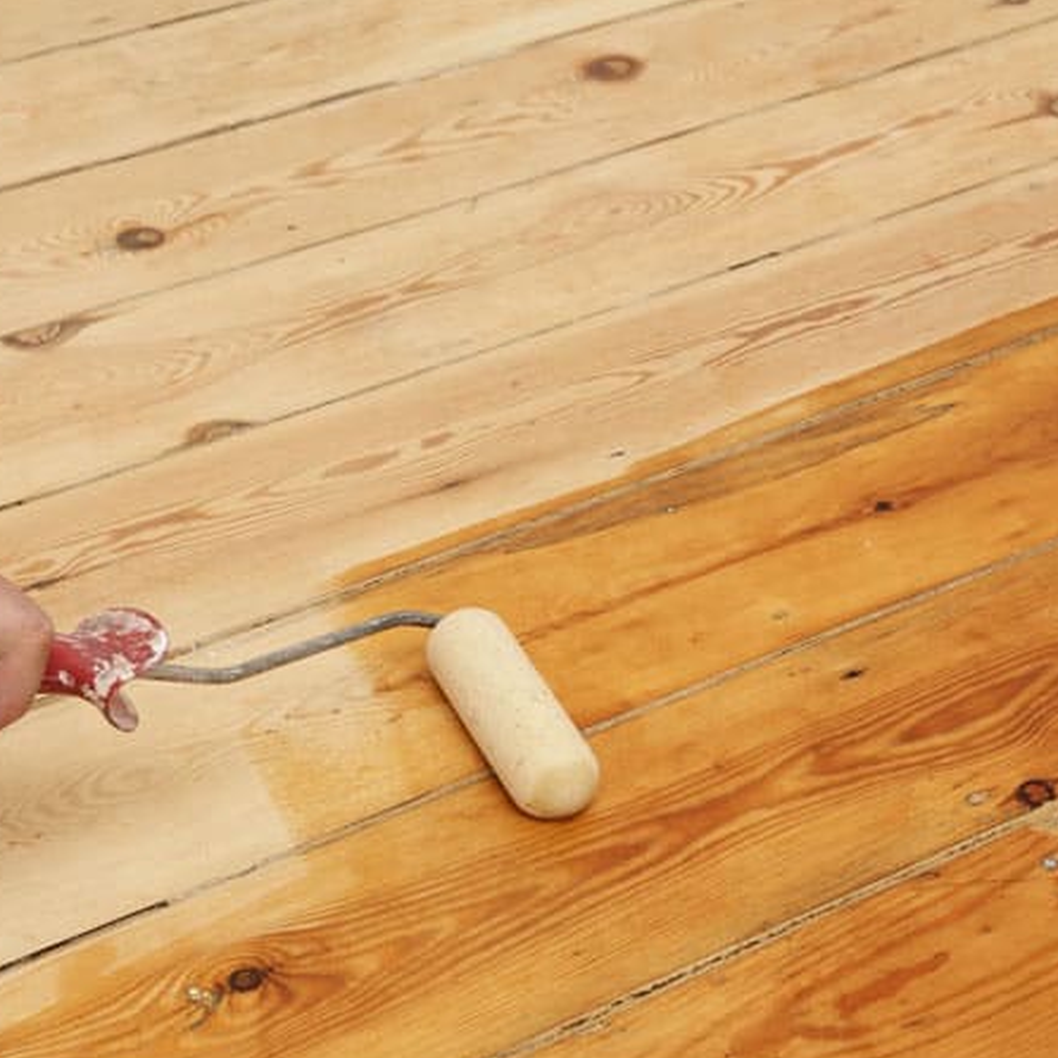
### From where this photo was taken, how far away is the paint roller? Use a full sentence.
The paint roller is at a depth of 4.1 ft.

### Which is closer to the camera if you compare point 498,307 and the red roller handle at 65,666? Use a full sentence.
Between point 498,307 and the red roller handle at 65,666, the one more in the foreground is the red roller handle at 65,666.

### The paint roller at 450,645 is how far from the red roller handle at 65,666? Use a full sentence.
As the crow flies, the red roller handle at 65,666 to the paint roller at 450,645 is 0.6 ft.

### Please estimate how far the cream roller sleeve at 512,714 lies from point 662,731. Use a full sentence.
Measured point to point, the cream roller sleeve at 512,714 and point 662,731 are 0.3 ft apart.

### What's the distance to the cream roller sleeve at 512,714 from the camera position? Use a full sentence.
In camera coordinates, the cream roller sleeve at 512,714 has a depth of 4.0 ft.

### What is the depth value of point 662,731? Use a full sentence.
The z-distance from the camera to point 662,731 is 4.2 ft.

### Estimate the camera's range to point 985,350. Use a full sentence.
From where the picture was taken, point 985,350 is about 4.7 ft away.

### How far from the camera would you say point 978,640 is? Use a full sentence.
The z-distance from the camera to point 978,640 is 4.3 ft.

